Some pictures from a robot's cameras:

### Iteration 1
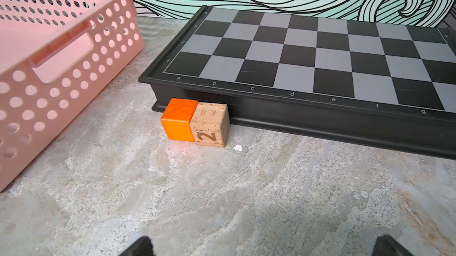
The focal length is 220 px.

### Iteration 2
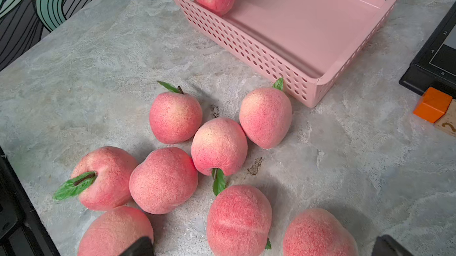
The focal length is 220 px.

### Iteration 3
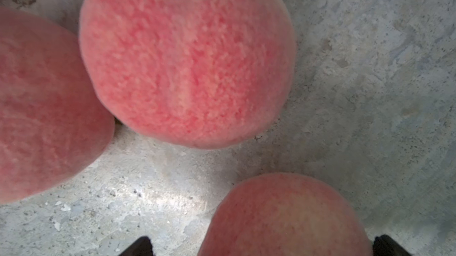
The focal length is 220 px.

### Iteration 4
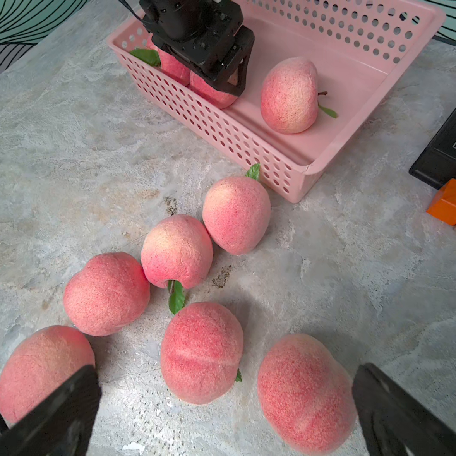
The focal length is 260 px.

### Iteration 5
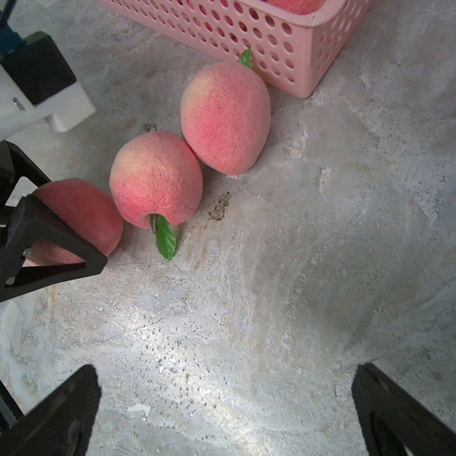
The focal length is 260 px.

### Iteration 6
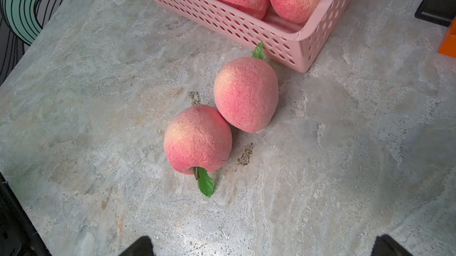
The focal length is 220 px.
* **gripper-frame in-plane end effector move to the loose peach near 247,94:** Left: 1.2 centimeters / up: 0.9 centimeters
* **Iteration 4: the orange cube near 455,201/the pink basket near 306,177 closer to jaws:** The pink basket
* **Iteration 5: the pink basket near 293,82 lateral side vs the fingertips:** Right
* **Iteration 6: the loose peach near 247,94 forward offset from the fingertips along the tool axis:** 15.2 centimeters
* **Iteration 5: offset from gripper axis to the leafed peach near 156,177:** Left: 4.7 centimeters / up: 3.5 centimeters
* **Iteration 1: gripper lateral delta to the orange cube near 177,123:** Left: 7.7 centimeters
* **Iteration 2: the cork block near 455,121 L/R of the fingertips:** Right
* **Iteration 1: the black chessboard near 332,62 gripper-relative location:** Right: 8.0 centimeters / up: 3.2 centimeters / forward: 18.7 centimeters
